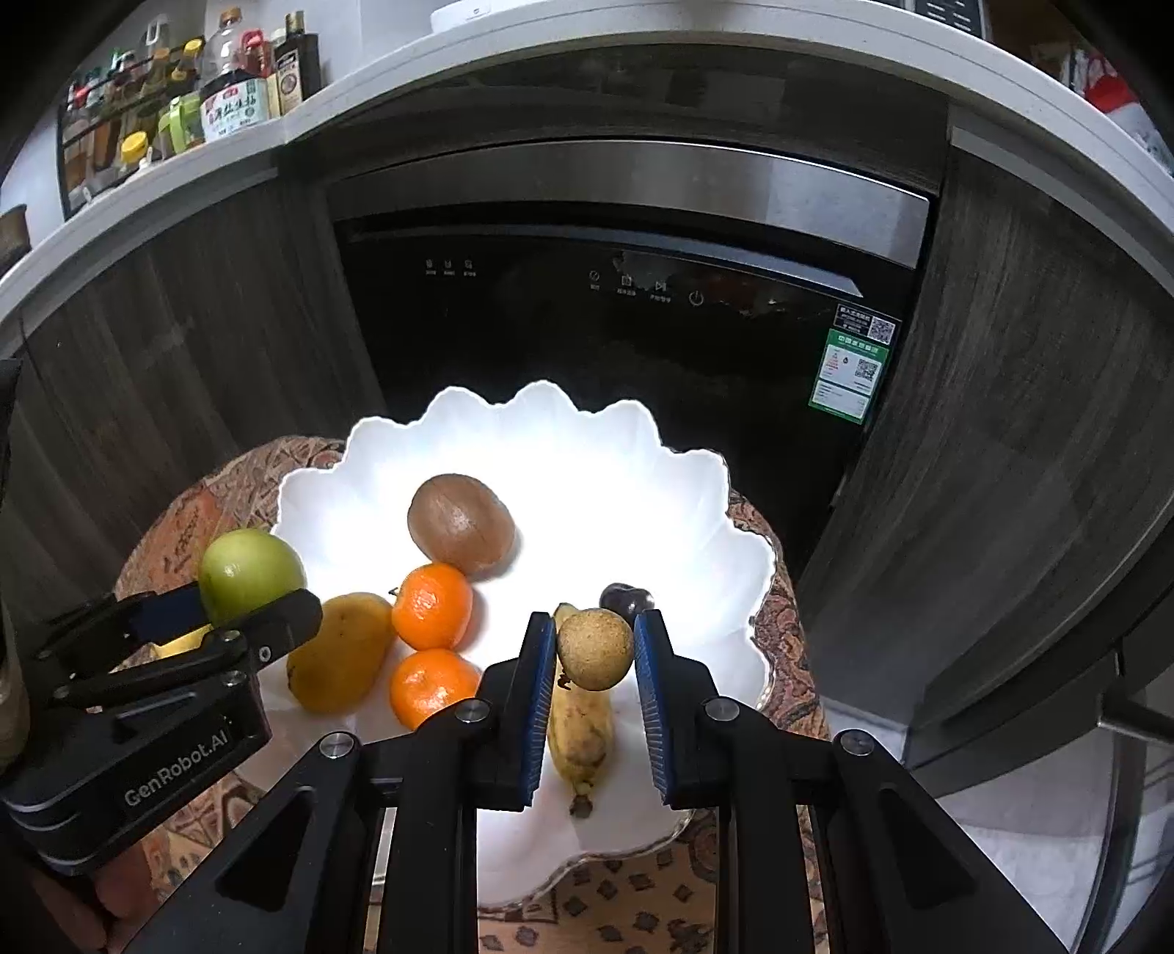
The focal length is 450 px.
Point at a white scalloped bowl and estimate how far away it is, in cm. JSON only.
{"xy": [351, 469], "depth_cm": 26.6}
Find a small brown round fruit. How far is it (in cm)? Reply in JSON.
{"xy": [594, 649], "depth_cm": 11.6}
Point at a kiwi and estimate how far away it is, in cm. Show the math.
Location: (462, 522)
Edges: (413, 499), (514, 549)
Apparent size = sqrt((514 - 413)^2 + (549 - 499)^2) = 113 px
True size ≈ 6.4 cm
Depth = focal length * true size / apparent size = 450 * 6.4 / 113 = 25.5 cm
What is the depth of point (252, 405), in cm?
45.0
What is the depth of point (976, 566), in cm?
29.8
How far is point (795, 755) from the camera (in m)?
0.07
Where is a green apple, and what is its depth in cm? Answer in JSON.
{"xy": [250, 573], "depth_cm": 12.5}
